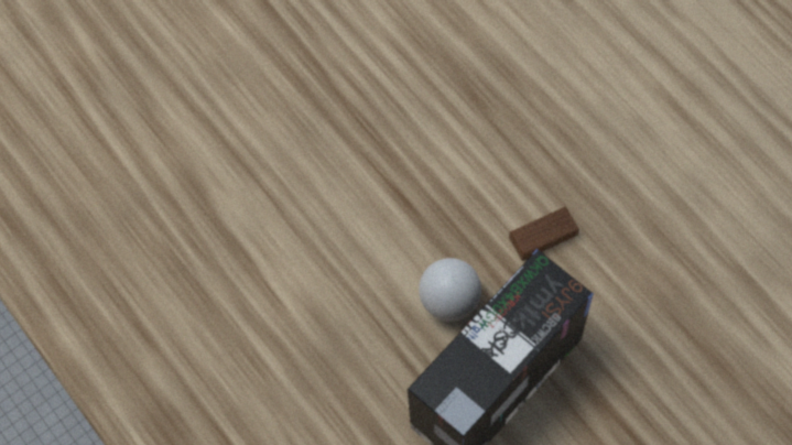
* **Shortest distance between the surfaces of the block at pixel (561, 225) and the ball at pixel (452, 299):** 3.8 centimeters
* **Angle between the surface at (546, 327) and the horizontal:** 0°
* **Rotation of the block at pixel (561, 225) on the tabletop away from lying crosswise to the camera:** 26°
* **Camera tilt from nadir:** 24°
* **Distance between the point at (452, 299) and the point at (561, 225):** 10.4 centimeters
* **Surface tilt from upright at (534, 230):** 90°
